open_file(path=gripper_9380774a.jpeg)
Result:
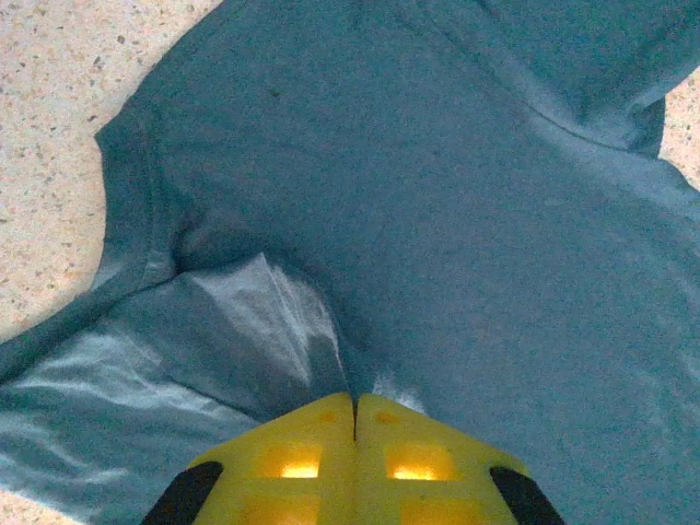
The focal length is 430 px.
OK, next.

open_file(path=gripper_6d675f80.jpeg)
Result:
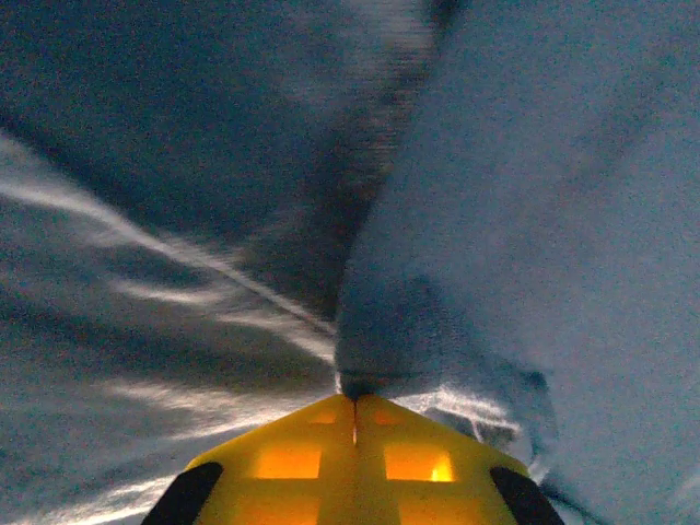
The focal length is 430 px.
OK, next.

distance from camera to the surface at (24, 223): 69 millimetres
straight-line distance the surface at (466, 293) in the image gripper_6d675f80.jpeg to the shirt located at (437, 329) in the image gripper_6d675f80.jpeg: 11 millimetres
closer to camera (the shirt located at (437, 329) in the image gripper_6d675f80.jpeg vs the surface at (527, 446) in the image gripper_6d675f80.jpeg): the shirt located at (437, 329) in the image gripper_6d675f80.jpeg
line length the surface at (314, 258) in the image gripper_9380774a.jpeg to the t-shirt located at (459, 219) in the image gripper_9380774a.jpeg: 84 millimetres
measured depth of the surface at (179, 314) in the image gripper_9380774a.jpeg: 209 millimetres
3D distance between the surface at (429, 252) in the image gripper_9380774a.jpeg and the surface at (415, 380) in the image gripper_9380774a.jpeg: 74 millimetres
